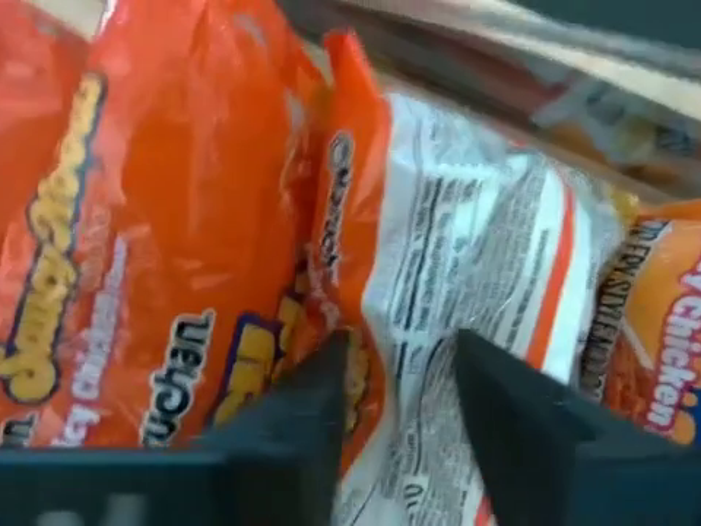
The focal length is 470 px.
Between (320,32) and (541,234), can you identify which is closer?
(541,234)

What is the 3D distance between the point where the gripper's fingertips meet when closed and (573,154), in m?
0.116

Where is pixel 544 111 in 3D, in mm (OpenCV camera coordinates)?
(70, -55, 171)

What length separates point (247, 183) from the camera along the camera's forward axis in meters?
0.095

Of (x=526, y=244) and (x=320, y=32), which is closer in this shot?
(x=526, y=244)

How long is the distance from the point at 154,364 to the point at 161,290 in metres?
0.015

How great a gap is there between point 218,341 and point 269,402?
0.030 m

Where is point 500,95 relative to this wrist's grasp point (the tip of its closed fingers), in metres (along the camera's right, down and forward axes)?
(0.042, -0.081, 0.066)

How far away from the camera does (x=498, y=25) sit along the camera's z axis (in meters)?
0.162

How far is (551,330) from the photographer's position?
102 millimetres

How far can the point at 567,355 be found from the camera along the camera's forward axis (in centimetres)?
10.3

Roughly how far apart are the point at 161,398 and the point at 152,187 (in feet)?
0.133

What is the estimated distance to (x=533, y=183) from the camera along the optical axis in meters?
0.104

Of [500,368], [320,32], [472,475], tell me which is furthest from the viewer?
[320,32]

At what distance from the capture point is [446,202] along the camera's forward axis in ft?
0.321

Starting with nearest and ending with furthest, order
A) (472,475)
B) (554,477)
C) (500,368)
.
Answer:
1. (554,477)
2. (500,368)
3. (472,475)

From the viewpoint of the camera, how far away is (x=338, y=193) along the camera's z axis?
102 millimetres

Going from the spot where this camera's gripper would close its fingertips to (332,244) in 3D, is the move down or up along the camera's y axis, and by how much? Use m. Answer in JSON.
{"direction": "up", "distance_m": 0.023}

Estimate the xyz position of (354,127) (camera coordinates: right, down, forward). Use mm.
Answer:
(1, -28, 99)

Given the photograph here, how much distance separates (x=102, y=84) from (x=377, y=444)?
0.296 ft

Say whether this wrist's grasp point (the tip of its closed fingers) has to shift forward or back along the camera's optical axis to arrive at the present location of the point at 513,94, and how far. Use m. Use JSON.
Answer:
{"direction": "forward", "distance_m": 0.063}

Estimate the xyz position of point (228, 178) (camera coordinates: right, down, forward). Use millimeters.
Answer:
(-23, -16, 93)

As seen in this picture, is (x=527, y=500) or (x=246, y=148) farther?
(x=246, y=148)

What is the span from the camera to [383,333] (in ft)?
0.324

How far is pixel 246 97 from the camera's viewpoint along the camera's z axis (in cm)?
9.2

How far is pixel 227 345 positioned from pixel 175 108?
0.152 feet

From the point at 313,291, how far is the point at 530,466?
2.33 inches
